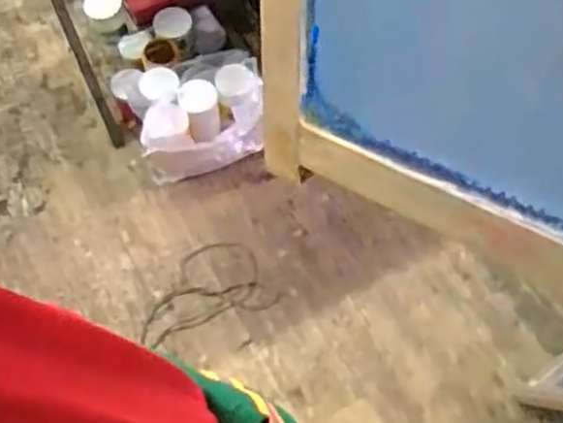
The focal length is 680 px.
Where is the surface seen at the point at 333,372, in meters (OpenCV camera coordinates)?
(0.116, 0.355, 1.509)

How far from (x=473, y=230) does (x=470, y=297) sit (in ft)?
3.87

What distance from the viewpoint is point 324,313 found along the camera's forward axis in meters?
1.55

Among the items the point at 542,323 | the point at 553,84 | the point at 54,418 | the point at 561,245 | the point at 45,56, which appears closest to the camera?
the point at 54,418

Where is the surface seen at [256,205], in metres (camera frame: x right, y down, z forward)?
(-0.064, -0.016, 1.742)

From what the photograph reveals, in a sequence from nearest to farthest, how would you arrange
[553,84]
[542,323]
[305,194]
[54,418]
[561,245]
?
[54,418], [553,84], [561,245], [542,323], [305,194]

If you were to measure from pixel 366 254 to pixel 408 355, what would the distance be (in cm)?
26.2

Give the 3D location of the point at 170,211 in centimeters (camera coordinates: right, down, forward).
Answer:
(-27.1, -0.1, 165.9)

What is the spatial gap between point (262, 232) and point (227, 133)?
0.835 feet

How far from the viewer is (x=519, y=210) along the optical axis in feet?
1.43

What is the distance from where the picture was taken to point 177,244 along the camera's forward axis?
1.63 metres

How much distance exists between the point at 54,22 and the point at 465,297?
137.6 centimetres

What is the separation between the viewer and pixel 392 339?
5.047 feet

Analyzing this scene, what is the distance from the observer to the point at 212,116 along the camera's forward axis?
163.4 cm

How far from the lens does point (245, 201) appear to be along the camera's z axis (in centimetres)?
174.5

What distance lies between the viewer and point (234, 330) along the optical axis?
1537mm

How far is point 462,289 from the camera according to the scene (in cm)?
160.8

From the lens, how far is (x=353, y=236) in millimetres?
1673

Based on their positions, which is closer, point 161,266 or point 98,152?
point 161,266

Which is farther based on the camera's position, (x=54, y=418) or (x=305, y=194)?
(x=305, y=194)

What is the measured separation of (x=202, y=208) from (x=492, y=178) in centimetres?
127.3

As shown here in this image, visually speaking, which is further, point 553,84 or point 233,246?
point 233,246

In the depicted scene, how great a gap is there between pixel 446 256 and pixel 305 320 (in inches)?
14.99
